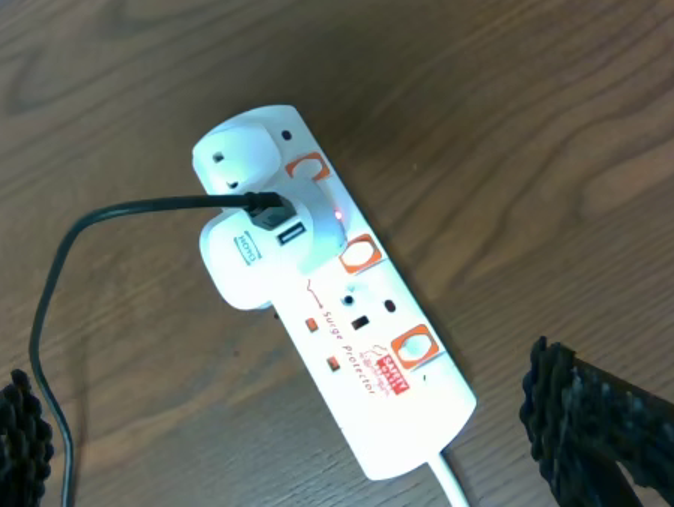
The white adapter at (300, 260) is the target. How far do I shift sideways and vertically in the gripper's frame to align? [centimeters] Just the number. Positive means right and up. (1.4, -3.3)
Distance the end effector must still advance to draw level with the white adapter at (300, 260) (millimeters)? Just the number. 128
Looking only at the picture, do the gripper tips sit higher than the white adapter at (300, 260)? no
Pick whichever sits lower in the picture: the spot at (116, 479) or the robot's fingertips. the spot at (116, 479)
